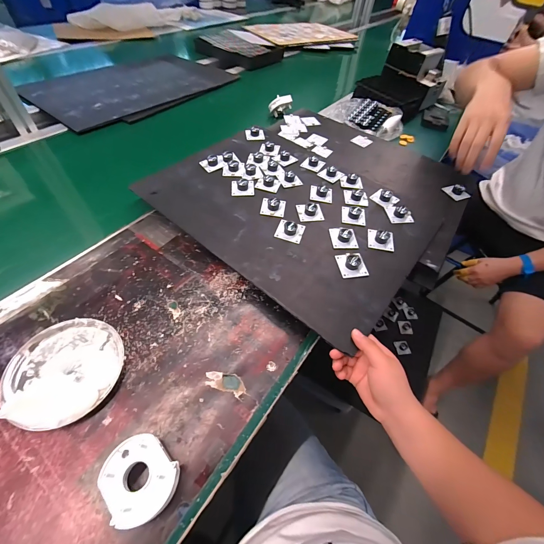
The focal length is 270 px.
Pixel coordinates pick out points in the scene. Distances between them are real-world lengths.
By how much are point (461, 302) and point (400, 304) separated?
27.99 inches

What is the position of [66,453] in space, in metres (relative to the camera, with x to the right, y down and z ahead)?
(-0.220, 0.194, 0.288)

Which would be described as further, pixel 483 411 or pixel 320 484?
pixel 483 411

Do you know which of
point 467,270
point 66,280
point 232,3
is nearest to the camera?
point 66,280

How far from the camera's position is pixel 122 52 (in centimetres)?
124.8

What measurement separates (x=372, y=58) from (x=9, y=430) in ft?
7.916

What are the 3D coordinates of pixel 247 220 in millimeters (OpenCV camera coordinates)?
(-43, -91, 473)

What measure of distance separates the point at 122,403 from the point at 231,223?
0.300 meters

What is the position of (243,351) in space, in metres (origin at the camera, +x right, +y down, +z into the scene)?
(-0.038, 0.108, 0.369)

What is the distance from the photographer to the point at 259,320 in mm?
398

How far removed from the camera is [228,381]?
34.6 centimetres

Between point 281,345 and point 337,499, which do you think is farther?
point 337,499

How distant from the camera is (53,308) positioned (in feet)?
1.264

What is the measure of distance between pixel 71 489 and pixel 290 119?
31.86 inches

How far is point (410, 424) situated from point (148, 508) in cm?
27.8

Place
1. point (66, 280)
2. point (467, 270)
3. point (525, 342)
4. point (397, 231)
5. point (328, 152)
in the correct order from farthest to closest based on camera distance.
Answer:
point (467, 270)
point (525, 342)
point (328, 152)
point (397, 231)
point (66, 280)

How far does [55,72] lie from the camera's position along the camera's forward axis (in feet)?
3.601

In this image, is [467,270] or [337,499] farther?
[467,270]

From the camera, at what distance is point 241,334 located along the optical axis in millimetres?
383

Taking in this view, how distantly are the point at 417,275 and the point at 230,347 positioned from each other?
34.2 centimetres

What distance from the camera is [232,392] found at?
1.107 feet

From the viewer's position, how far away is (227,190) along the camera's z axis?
514mm

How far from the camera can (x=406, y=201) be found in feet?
1.820
